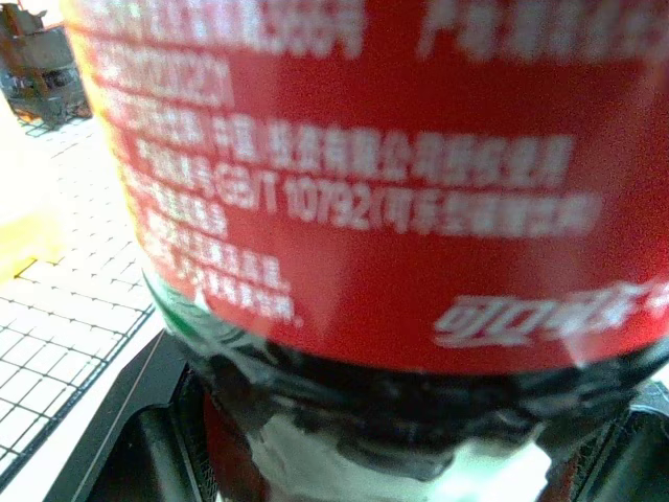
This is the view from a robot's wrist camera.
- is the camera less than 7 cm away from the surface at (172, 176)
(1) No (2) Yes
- (2)
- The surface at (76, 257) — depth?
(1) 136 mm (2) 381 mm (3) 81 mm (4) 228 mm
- (4)
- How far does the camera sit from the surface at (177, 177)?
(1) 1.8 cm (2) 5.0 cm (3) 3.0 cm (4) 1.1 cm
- (2)
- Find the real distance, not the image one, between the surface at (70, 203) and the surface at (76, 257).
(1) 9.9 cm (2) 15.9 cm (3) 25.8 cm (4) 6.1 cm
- (4)
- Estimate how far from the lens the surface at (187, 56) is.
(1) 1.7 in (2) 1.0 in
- (1)
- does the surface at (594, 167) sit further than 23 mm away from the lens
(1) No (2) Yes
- (2)
